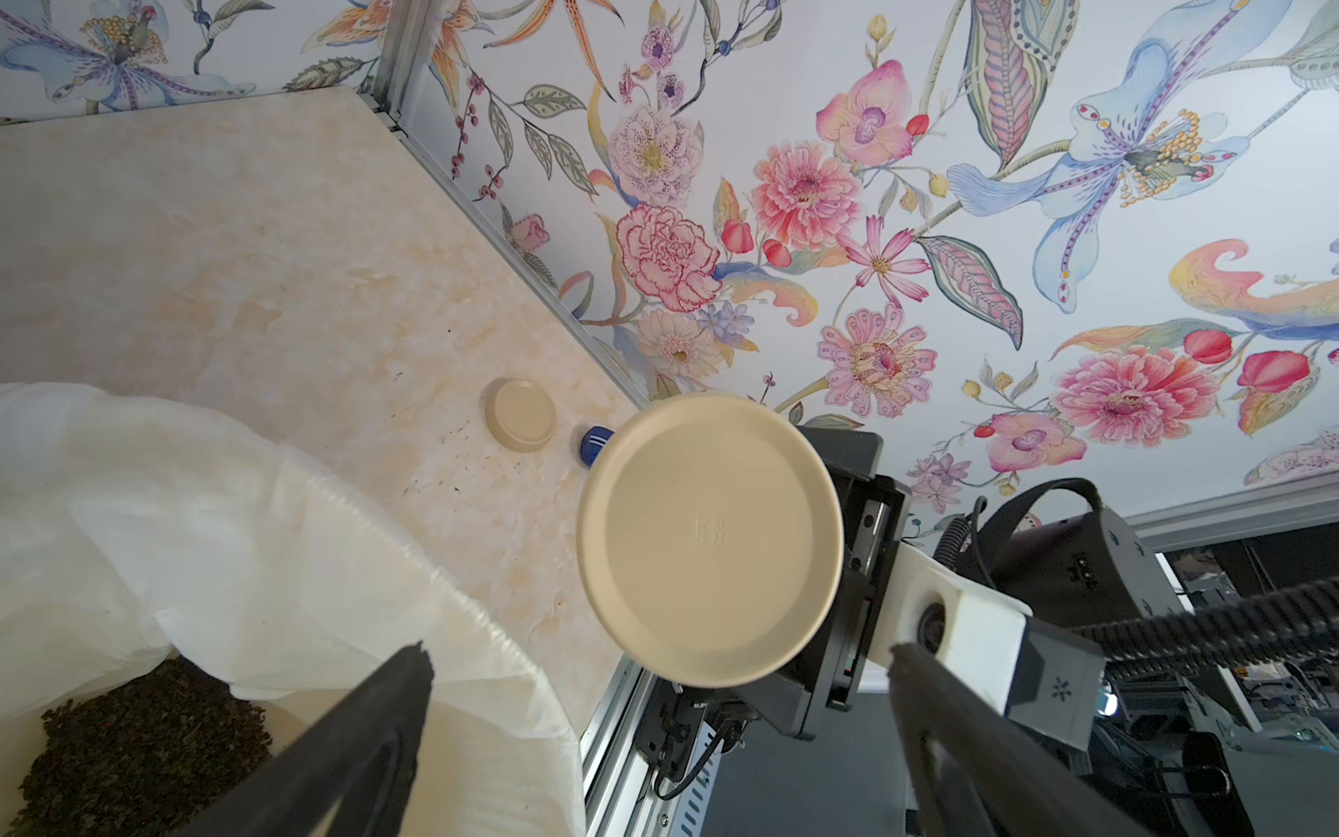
<question>Do you know how wide the beige lid @ <708, 521> is? In cm, please. A rough figure will do. Just the number.</question>
<answer>8</answer>
<question>Along the viewing direction, how far away is the beige lid @ <708, 521>? In cm, please. A rough figure will do. Just the number.</question>
<answer>14</answer>
